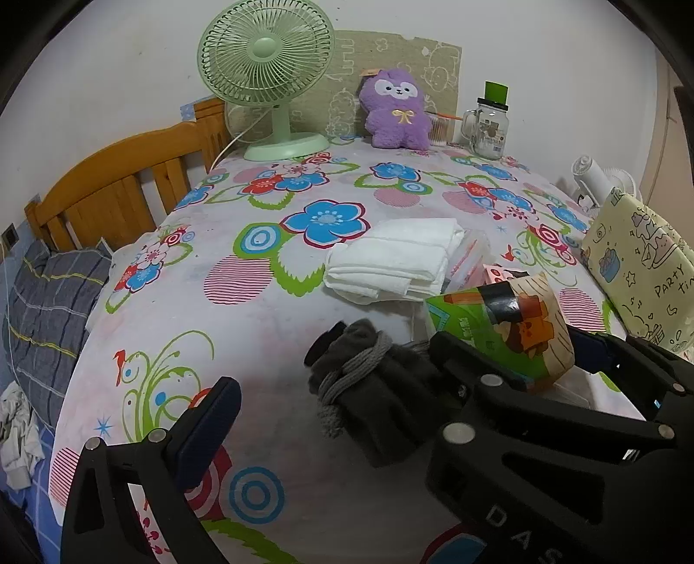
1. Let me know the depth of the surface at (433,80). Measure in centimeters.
That's 45.0 centimeters.
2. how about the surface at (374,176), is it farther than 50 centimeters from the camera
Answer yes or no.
No
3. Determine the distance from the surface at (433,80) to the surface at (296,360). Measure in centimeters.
They're about 68.3 centimeters apart.
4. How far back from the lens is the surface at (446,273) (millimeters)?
164 millimeters or so.
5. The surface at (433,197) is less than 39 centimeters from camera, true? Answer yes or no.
Yes
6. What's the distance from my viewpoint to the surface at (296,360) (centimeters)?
Somewhere near 14.3 centimeters.
